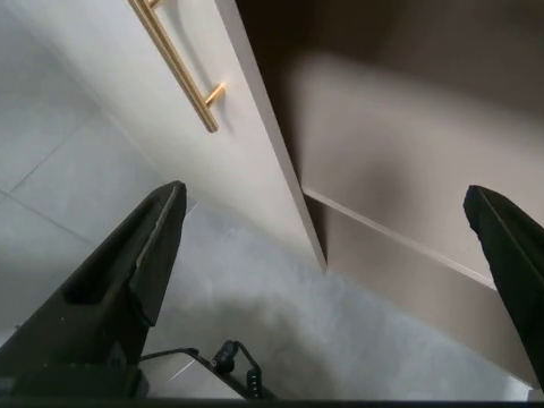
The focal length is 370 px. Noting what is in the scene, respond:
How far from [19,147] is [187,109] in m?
0.362

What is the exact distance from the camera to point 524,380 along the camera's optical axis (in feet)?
1.751

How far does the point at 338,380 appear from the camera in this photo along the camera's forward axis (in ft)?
2.382

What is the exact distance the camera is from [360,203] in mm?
439

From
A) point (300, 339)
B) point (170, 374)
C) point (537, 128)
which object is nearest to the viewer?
point (537, 128)

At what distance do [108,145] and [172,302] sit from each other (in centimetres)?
39.5

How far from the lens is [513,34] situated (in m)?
0.476

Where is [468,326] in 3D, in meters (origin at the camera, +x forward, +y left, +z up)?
(0.590, -0.327, -0.205)

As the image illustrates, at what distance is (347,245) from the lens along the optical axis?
0.713 m

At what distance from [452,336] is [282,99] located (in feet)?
1.552

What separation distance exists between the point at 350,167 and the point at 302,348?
470mm

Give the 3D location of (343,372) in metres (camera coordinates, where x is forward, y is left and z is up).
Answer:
(0.730, -0.145, -0.337)

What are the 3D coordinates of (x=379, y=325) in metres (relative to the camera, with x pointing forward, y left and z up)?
(0.751, -0.223, -0.252)

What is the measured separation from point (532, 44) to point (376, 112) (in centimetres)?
22.5

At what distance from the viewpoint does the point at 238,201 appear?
65.6 cm

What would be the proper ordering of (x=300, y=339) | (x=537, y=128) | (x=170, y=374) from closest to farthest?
(x=537, y=128), (x=170, y=374), (x=300, y=339)

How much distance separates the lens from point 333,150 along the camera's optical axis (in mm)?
482

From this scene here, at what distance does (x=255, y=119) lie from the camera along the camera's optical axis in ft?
1.162

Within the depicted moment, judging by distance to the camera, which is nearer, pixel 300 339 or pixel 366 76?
pixel 366 76

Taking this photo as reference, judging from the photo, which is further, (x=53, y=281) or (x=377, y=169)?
(x=53, y=281)

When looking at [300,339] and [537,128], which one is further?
[300,339]

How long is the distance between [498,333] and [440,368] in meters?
0.159

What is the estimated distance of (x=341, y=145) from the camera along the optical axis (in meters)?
0.481
